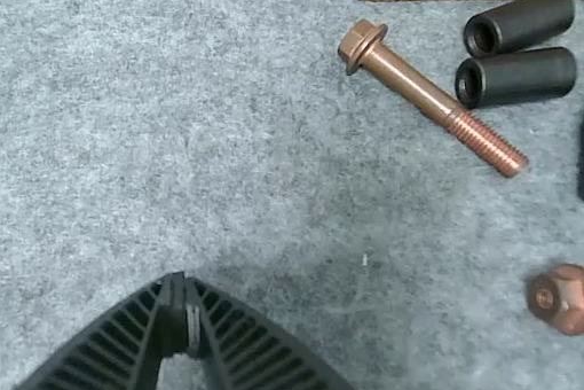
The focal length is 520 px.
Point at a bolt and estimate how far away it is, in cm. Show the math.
Pixel: (431, 99)
Endpoints: (348, 32), (491, 165)
Size in the image = sqrt((491 - 348)^2 + (165 - 32)^2) = 195 px
Physical size ≈ 6.7 cm
Depth = focal length * physical size / size in the image = 520 * 6.7 / 195 = 17.9 cm
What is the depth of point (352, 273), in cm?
16.3
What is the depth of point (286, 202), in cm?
17.3
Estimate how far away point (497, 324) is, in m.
0.157
